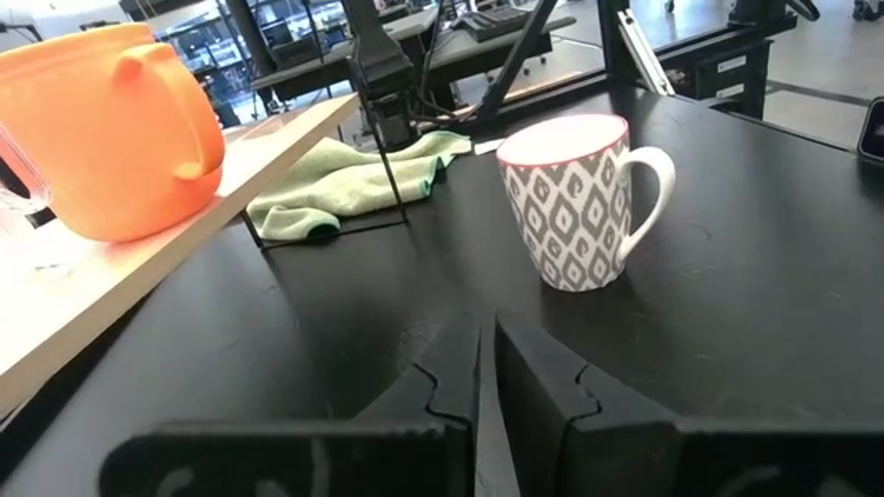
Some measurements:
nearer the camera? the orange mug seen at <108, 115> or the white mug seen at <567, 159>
orange mug
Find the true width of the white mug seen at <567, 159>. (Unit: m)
0.10
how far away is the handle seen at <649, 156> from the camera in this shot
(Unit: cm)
26
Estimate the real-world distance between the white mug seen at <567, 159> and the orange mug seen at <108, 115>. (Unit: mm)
229
